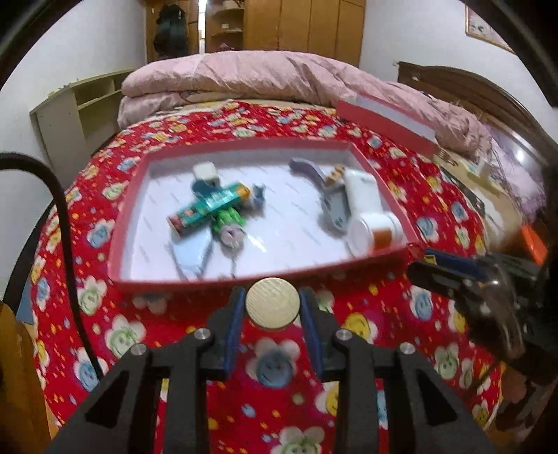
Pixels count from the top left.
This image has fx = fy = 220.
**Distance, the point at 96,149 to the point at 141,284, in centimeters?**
199.3cm.

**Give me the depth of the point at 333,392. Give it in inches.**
4.9in.

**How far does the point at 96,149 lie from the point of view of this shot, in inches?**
50.3in.

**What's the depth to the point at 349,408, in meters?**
0.043m.

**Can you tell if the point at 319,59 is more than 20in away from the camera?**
Yes.

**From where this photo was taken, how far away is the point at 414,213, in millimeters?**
242mm.

